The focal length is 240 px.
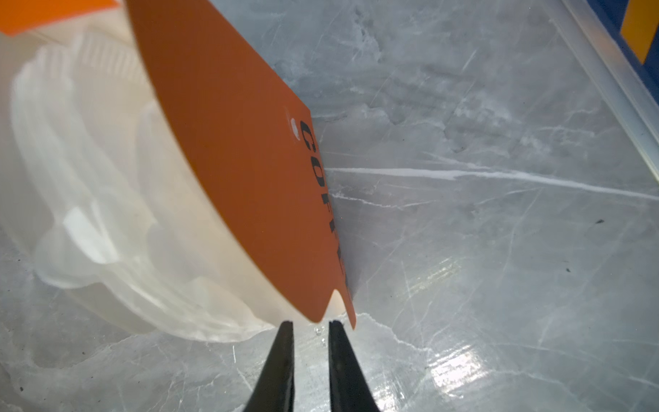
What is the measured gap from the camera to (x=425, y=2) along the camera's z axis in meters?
0.154

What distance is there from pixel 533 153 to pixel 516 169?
13 mm

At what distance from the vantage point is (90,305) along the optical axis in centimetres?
18.8

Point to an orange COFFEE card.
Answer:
(233, 154)

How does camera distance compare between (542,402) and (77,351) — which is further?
(77,351)

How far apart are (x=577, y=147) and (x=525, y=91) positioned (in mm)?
42

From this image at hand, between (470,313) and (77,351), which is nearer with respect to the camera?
(470,313)

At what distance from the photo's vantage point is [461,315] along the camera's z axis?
0.524 feet

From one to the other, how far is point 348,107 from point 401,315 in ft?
0.435

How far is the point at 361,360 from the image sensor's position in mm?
167

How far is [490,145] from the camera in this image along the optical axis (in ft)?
0.505

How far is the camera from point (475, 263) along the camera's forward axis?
15.8cm

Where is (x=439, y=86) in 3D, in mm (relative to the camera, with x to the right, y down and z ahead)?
(69, -71, 155)

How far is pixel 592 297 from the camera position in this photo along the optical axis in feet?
0.499

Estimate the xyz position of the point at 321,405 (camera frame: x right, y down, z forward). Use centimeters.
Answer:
(-0.6, 12.7, 17.1)

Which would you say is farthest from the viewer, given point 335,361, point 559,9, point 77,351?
point 77,351

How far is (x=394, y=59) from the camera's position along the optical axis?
6.19 inches

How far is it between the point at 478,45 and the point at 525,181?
0.083 meters
